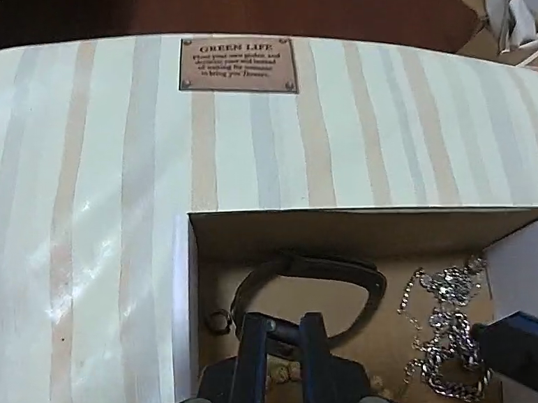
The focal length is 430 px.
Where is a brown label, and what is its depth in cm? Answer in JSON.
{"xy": [238, 67], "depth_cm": 26.1}
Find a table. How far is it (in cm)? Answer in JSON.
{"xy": [31, 229], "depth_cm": 20.8}
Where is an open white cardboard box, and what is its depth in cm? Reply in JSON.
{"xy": [533, 270], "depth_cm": 19.5}
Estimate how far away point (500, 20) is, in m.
0.68
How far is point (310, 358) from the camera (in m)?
0.10
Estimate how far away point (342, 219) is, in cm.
17.3
